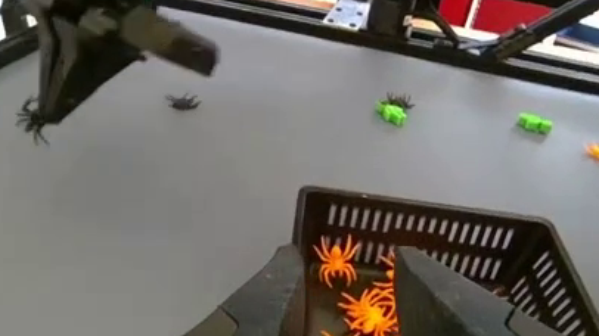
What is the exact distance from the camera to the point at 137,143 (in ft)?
1.322

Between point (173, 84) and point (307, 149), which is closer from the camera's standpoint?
point (307, 149)

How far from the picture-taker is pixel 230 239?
32.5cm

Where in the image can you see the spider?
(37,120)

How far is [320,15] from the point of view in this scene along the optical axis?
68.5 cm

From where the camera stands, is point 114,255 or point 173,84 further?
point 173,84

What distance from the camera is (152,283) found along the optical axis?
0.286 metres

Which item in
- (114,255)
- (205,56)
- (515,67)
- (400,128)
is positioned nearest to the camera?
(205,56)

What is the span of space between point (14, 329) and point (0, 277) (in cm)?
4.1

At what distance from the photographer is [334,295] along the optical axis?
0.291 meters

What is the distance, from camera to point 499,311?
0.231ft

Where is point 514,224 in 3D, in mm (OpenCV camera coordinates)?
(128, 34, 287)

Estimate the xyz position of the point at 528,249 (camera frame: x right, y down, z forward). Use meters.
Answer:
(0.140, 0.050, 0.292)

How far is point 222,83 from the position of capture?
509 millimetres

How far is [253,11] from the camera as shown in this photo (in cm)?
66.3

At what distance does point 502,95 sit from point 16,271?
523 mm

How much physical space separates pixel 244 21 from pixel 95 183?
0.383 m

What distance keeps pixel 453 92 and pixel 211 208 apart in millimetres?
342

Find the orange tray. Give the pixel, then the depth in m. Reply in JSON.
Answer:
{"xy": [446, 229], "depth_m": 0.295}
